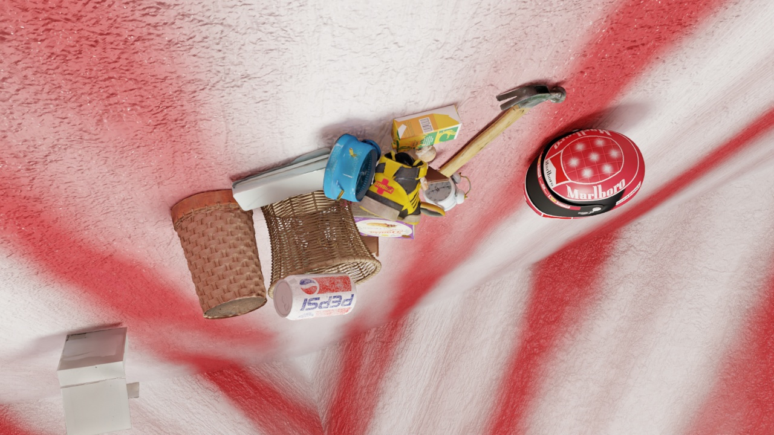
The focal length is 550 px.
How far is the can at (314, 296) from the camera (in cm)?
99.2
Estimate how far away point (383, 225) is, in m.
1.274
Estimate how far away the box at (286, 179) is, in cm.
101.8
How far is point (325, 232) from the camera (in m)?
1.283
